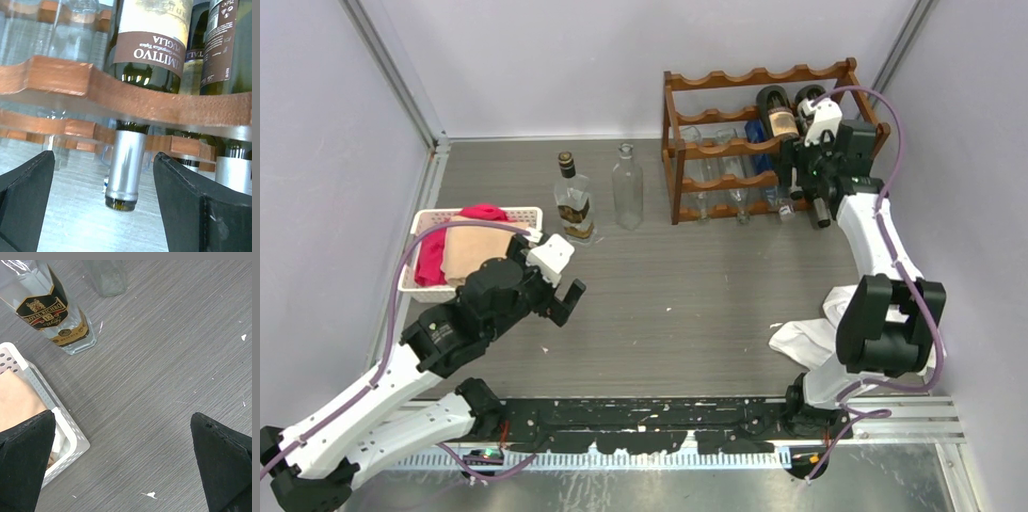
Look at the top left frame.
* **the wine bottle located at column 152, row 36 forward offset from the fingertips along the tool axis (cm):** 8.5
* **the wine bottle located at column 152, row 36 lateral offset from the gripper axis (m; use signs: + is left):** -0.039
